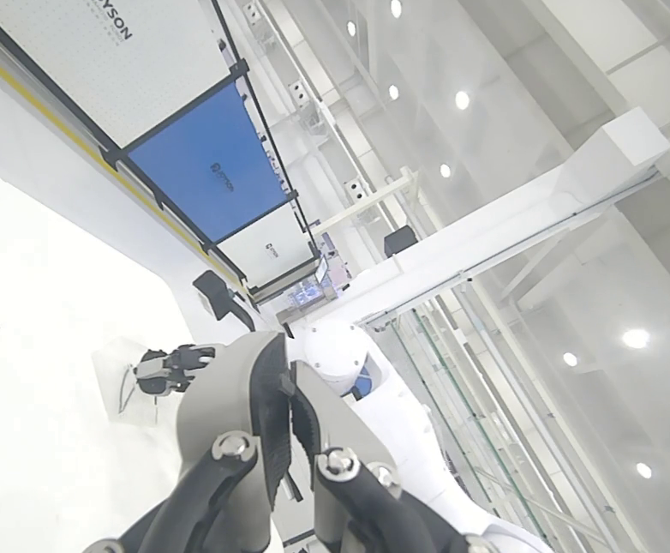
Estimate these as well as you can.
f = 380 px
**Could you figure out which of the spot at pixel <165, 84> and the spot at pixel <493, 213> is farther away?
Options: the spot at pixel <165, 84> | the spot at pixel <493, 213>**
the spot at pixel <493, 213>

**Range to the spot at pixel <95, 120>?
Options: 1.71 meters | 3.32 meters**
1.71 meters

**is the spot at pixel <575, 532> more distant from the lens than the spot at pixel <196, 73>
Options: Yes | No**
Yes

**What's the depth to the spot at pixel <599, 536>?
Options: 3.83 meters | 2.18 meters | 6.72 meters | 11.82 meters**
3.83 meters

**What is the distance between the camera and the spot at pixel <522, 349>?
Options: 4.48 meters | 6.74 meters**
4.48 meters

